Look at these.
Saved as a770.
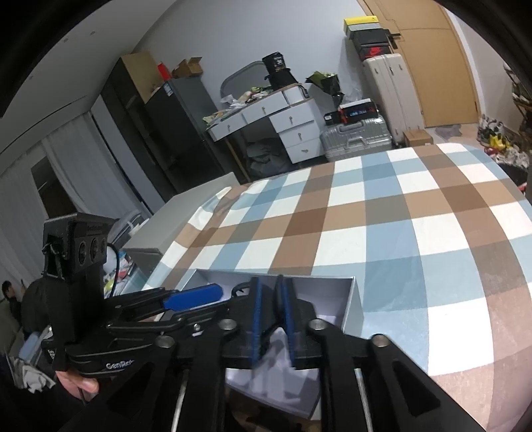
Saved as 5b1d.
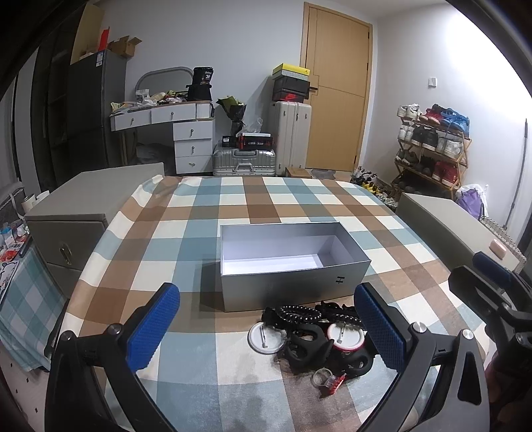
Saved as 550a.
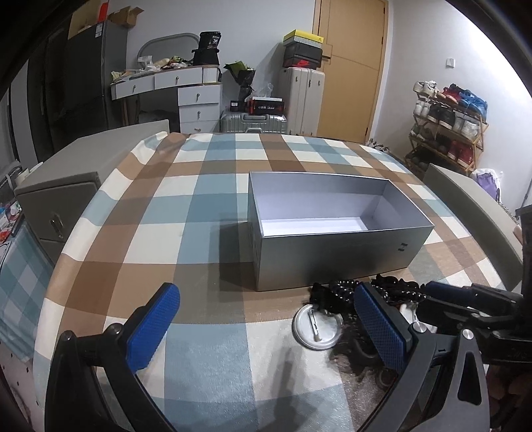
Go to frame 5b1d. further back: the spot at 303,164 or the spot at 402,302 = the spot at 303,164
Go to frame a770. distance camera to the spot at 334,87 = 4 feet
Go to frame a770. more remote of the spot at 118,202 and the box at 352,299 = the spot at 118,202
